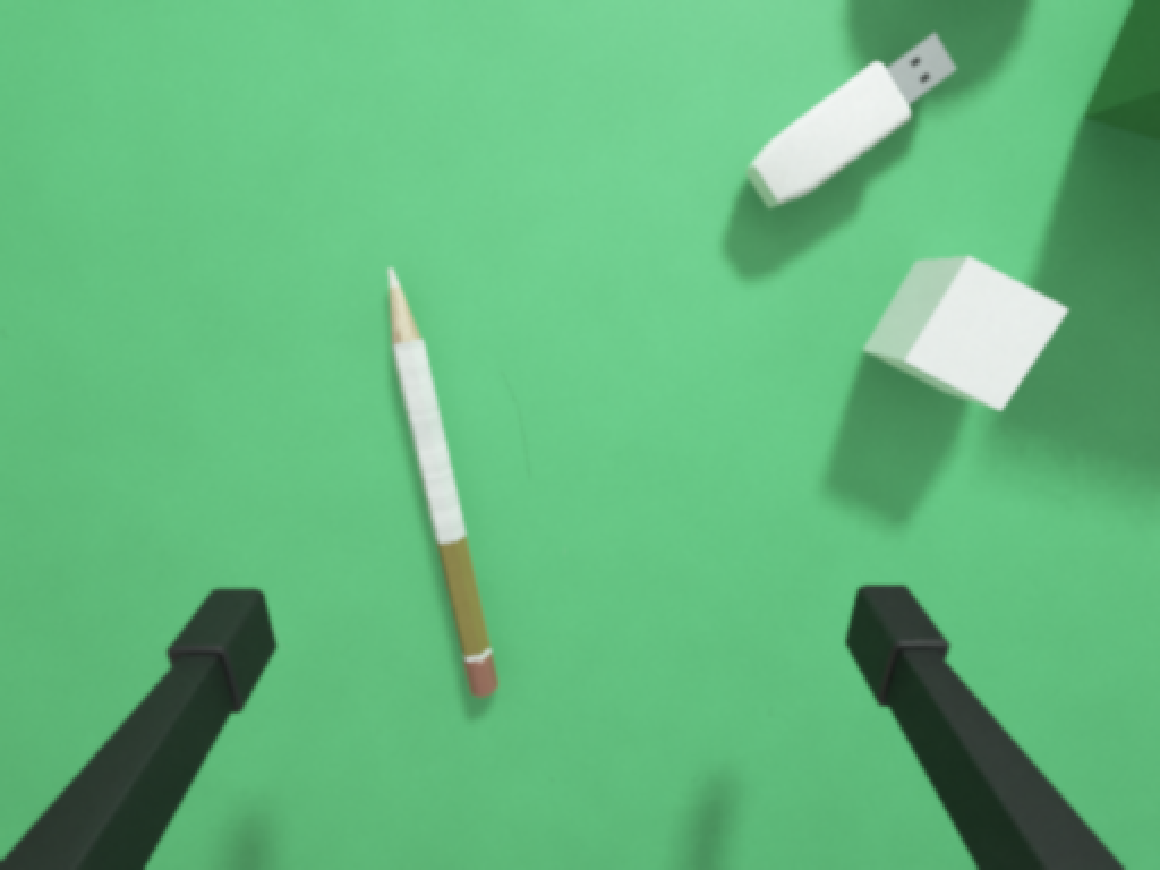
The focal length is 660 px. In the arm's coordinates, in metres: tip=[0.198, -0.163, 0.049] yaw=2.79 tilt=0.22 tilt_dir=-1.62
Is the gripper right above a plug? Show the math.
Plug: pixel (846, 123)
Spot straight below the gripper: (576, 521)
Gap right in the image: about 0.052 m
Gap up in the image: about 0.087 m
Image right, in the arm's axes = (cos(yaw), sin(yaw)) = (cos(2.79), sin(2.79)) = (-0.939, 0.344)
Image up, in the arm's axes = (-sin(yaw), cos(yaw)) = (-0.344, -0.939)
Move = gap right * image right + gap up * image up = 0.052 * (-0.939, 0.344) + 0.087 * (-0.344, -0.939) = (-0.079, -0.064) m
Goal = tip + move = (0.198, -0.163) + (-0.079, -0.064) = (0.119, -0.227) m
Length of the move = sqrt((-0.079)^2 + (-0.064)^2) = 0.102 m
Lined up (within 0.02 m)? 0.102 >= 0.02, so no
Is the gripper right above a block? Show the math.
Block: pixel (966, 329)
Spot straight below the gripper: (576, 521)
Gap right in the image: about 0.076 m
Gap up in the image: about 0.049 m
Image right, in the arm's axes = (cos(yaw), sin(yaw)) = (cos(2.79), sin(2.79)) = (-0.939, 0.344)
Image up, in the arm's axes = (-sin(yaw), cos(yaw)) = (-0.344, -0.939)
Move = gap right * image right + gap up * image up = 0.076 * (-0.939, 0.344) + 0.049 * (-0.344, -0.939) = (-0.088, -0.020) m
Goal = tip + move = (0.198, -0.163) + (-0.088, -0.020) = (0.110, -0.183) m
Length of the move = sqrt((-0.088)^2 + (-0.020)^2) = 0.090 m
Lined up (within 0.02 m)? 0.090 >= 0.02, so no
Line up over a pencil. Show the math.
Pencil: pixel (440, 495)
Spot straight below the gripper: (576, 521)
Gap right in the image: about -0.031 m
Gap up in the image: about 0.009 m
Image right, in the arm's axes = (cos(yaw), sin(yaw)) = (cos(2.79), sin(2.79)) = (-0.939, 0.344)
Image up, in the arm's axes = (-sin(yaw), cos(yaw)) = (-0.344, -0.939)
Move = gap right * image right + gap up * image up = -0.031 * (-0.939, 0.344) + 0.009 * (-0.344, -0.939) = (0.026, -0.019) m
Goal = tip + move = (0.198, -0.163) + (0.026, -0.019) = (0.224, -0.182) m
Length of the move = sqrt(0.026^2 + (-0.019)^2) = 0.032 m
Lined up already (within 0.02 m)? 0.032 >= 0.02, so no
